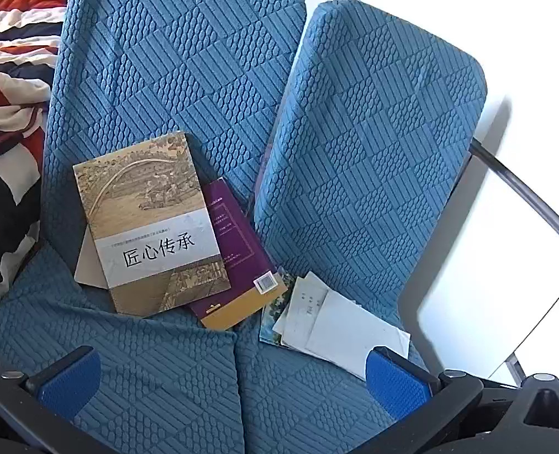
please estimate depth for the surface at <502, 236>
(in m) About 0.713 meters
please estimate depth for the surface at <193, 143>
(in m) About 0.639 meters
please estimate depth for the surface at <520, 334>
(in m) About 0.628 meters
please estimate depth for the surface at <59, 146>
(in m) About 0.594 meters
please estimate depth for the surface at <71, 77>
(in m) About 0.550 meters
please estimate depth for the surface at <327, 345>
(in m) About 0.686 meters
